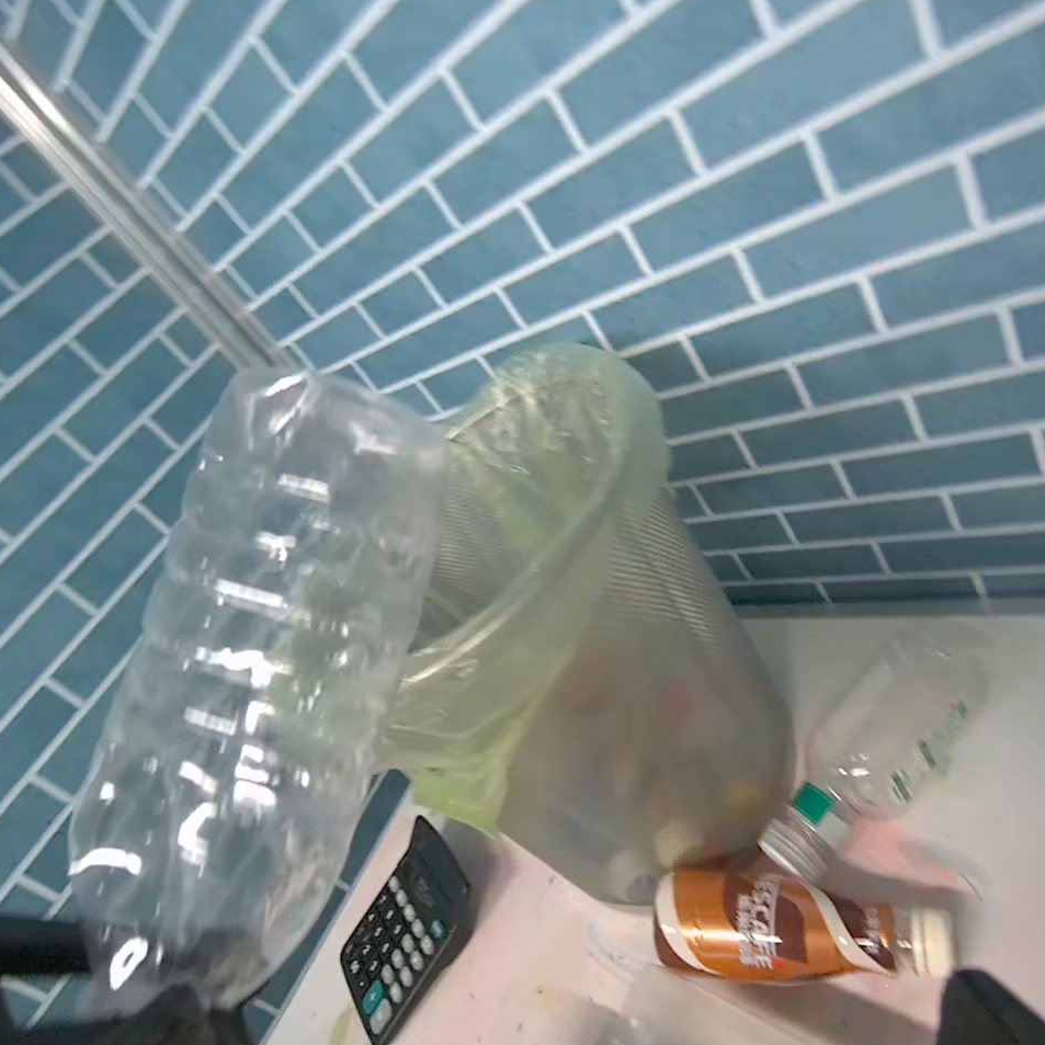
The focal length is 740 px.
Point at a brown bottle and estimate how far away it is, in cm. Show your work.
Pixel: (747, 928)
Endpoints: (655, 921), (951, 936)
Size in pixels = √((951 - 655)² + (936 - 921)²) = 296 px
Physical size ≈ 16.3 cm
Depth = focal length × physical size / size in pixels = 740 × 16.3 / 296 = 40.8 cm
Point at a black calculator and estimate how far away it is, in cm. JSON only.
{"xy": [410, 932], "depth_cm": 63.4}
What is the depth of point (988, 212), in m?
0.373
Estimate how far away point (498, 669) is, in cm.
35.6
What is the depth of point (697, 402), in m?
0.556
